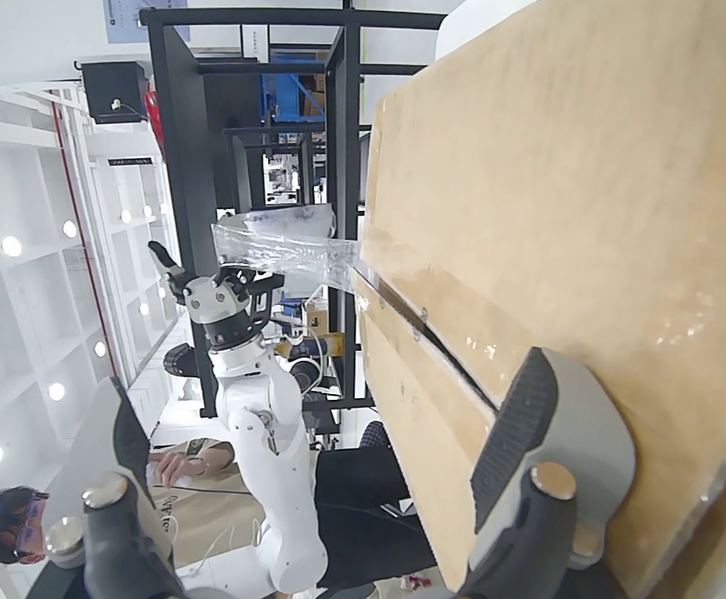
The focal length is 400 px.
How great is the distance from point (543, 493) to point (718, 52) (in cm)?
8.4

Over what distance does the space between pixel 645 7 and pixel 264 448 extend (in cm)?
50.3

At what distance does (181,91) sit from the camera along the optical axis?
77.0cm

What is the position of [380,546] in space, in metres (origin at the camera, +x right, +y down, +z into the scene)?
(0.038, 0.570, 0.876)

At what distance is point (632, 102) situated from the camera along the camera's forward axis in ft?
0.29

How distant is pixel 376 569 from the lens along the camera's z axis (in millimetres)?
874

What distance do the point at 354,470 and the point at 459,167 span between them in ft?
2.94

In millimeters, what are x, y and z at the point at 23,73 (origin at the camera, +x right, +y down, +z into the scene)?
(-2487, -1663, 2815)

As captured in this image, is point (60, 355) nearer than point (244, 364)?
No

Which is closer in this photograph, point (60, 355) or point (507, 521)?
point (507, 521)

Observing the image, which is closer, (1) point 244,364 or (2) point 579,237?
(2) point 579,237

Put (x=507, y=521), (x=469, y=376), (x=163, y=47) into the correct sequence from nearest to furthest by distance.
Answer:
(x=507, y=521)
(x=469, y=376)
(x=163, y=47)

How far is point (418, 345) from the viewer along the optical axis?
216mm

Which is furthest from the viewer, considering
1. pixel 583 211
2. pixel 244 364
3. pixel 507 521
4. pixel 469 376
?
pixel 244 364

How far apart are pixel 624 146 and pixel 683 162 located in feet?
0.05

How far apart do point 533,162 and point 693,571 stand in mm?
103

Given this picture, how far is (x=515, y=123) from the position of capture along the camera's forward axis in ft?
0.42

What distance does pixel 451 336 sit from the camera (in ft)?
0.57

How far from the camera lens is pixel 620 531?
81mm

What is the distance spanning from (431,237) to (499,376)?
0.08m

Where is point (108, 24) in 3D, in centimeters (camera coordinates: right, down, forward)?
(-184.3, -199.3, 286.5)

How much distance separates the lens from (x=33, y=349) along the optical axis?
3967 millimetres

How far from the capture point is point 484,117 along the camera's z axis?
0.486 ft
